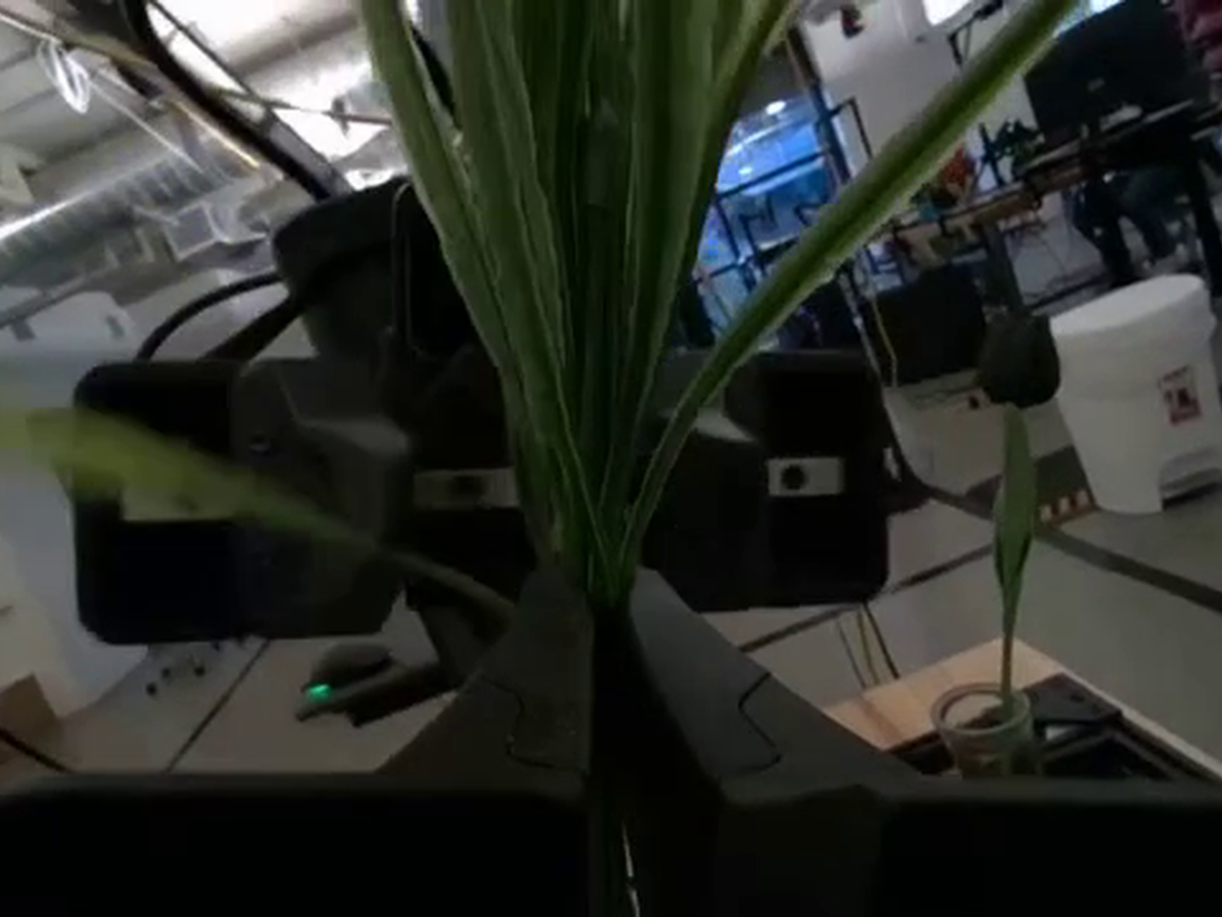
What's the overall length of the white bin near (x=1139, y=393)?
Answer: close to 27 in
